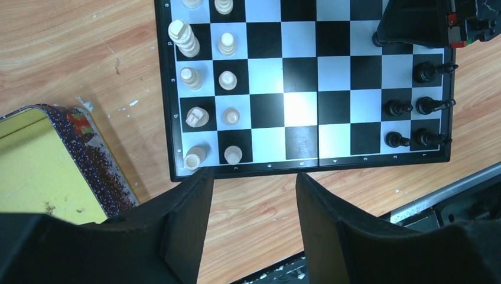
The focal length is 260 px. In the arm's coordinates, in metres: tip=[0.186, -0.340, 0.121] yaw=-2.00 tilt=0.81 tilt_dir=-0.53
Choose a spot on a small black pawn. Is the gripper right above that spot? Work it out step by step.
Small black pawn: pixel (395, 106)
Spot straight below the gripper: (244, 156)
Error right in the image ≈ 0.142 m
Error up in the image ≈ 0.051 m
Image right, in the arm's axes = (cos(yaw), sin(yaw)) = (cos(-2.00), sin(-2.00)) = (-0.416, -0.909)
Image up, in the arm's axes = (-sin(yaw), cos(yaw)) = (0.909, -0.416)
Move = error right × image right + error up × image up = 0.142 × (-0.416, -0.909) + 0.051 × (0.909, -0.416) = (-0.013, -0.150) m
New position = tip + move = (0.186, -0.340) + (-0.013, -0.150) = (0.173, -0.490) m
Distance to move = √((-0.013)² + (-0.150)²) = 0.151 m
Lined up (within 0.02 m)? 0.151 ≥ 0.02, so no
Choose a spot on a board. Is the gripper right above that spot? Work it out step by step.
Board: pixel (319, 78)
Spot straight below the gripper: (244, 156)
Error right in the image ≈ 0.068 m
Error up in the image ≈ 0.075 m
Image right, in the arm's axes = (cos(yaw), sin(yaw)) = (cos(-2.00), sin(-2.00)) = (-0.416, -0.909)
Image up, in the arm's axes = (-sin(yaw), cos(yaw)) = (0.909, -0.416)
Move = error right × image right + error up × image up = 0.068 × (-0.416, -0.909) + 0.075 × (0.909, -0.416) = (0.040, -0.093) m
New position = tip + move = (0.186, -0.340) + (0.040, -0.093) = (0.226, -0.433) m
Distance to move = √(0.040² + (-0.093)²) = 0.101 m
Lined up (within 0.02 m)? 0.101 ≥ 0.02, so no
